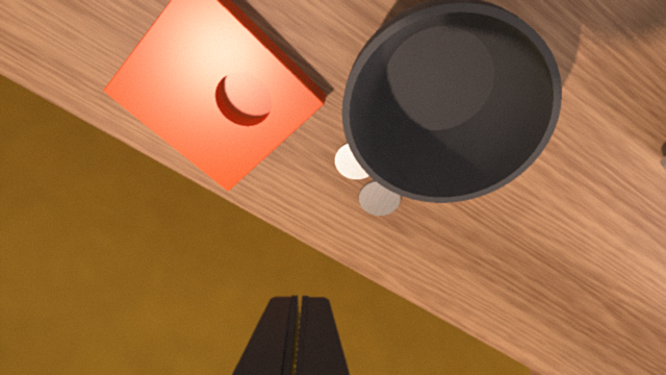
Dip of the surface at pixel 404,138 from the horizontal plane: 52 deg
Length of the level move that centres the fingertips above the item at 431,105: 48 mm
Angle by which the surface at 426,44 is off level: 0 deg
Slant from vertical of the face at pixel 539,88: 10 deg
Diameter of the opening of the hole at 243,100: 29 mm
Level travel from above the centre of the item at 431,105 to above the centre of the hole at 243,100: 96 mm
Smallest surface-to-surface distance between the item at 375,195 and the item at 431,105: 28 mm
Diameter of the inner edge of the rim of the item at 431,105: 82 mm
